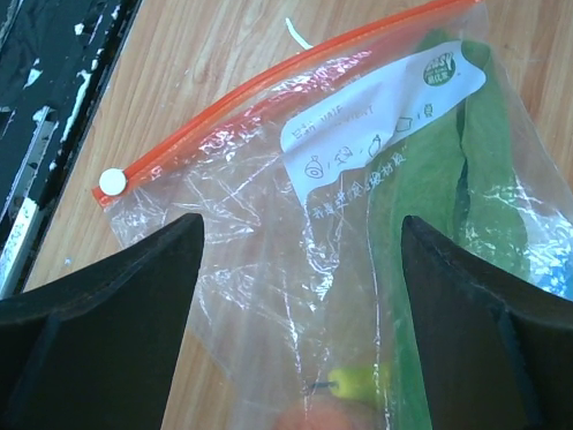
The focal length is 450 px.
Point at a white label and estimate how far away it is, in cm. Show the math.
Pixel: (337, 136)
Endpoints: (355, 81), (395, 142)
Size in pixels = √((395 − 355)² + (142 − 81)²) = 73 px
Physical size ≈ 3.9 cm
Distance = focal length × physical size / size in pixels = 450 × 3.9 / 73 = 24.0 cm
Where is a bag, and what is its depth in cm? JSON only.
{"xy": [396, 120], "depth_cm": 24.5}
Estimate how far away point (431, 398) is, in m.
0.111
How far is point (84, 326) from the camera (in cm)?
7.5
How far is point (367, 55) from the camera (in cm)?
25.2
